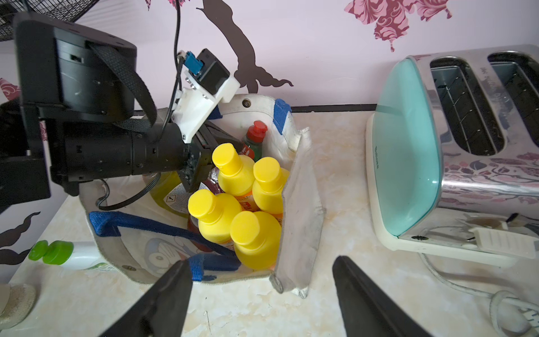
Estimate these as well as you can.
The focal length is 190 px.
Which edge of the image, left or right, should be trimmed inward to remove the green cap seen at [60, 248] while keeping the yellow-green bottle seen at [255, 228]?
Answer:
Left
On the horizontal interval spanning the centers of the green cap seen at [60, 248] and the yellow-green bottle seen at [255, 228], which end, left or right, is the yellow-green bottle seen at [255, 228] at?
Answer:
Right
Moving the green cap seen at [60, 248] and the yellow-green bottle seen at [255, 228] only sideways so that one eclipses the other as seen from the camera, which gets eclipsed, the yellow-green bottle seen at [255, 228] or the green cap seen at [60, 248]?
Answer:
The green cap
